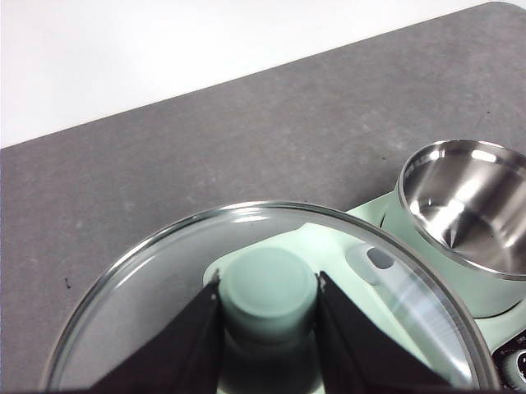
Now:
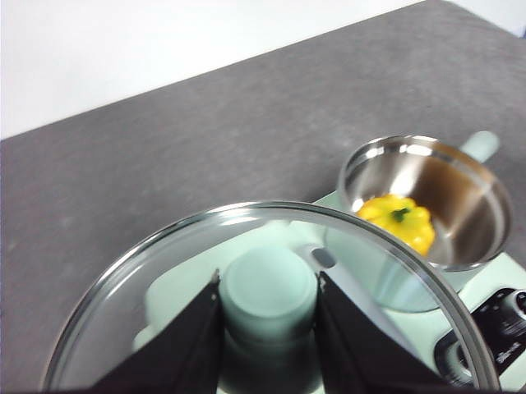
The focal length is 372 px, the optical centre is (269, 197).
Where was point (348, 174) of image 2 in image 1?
[407, 175]
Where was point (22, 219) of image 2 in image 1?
[88, 202]
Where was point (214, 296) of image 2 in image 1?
on the gripper
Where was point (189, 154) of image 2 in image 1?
[242, 149]
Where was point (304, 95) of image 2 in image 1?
[357, 96]
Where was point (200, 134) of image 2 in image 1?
[254, 130]
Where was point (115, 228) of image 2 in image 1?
[172, 216]
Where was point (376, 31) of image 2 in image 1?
[434, 34]
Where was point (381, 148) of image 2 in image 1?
[443, 151]
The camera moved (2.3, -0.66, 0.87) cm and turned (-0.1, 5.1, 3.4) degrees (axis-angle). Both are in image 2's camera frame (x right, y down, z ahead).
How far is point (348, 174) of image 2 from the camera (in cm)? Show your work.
Match in image 1: (407, 175)
Lens distortion: small
Corrected for the turn = (407, 175) rotated by (0.1, -5.1, -3.4) degrees = (369, 168)
Shift in x = 369 − 348 = 21 px
Pixels from centre = 369 − 269 = 100 px
Depth = (focal length × move right − pixels from centre × move ahead) ÷ shift = (372 × 2.3 − 100 × 0.87) ÷ 21 = (855.6 − 87) ÷ 21 = 768.6 ÷ 21 = 36.6 cm
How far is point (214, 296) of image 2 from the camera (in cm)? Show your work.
Match in image 1: it moves with the camera, so can't triangulate
Depth ≈ 10.2 cm
